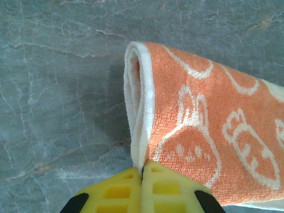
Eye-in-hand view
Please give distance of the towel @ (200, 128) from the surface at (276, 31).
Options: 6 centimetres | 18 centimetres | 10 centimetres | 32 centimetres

18 centimetres

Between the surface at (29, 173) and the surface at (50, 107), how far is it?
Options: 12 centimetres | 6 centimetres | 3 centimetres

6 centimetres

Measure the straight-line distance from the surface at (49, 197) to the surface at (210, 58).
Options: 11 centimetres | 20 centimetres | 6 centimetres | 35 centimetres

20 centimetres

